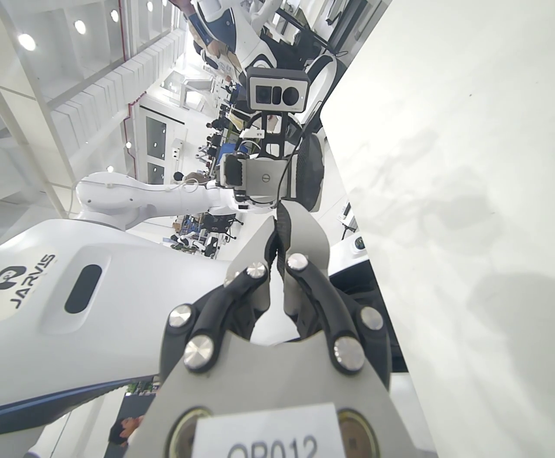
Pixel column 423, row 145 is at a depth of 0.25m.
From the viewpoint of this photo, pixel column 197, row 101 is 4.65m away.
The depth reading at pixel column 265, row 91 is 0.20m.
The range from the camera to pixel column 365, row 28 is 1.75m.
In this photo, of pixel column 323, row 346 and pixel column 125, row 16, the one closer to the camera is pixel column 323, row 346.
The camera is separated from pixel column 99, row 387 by 0.28m.
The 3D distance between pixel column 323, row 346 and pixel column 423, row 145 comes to 0.29m.
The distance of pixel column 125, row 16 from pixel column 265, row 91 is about 5.66m.
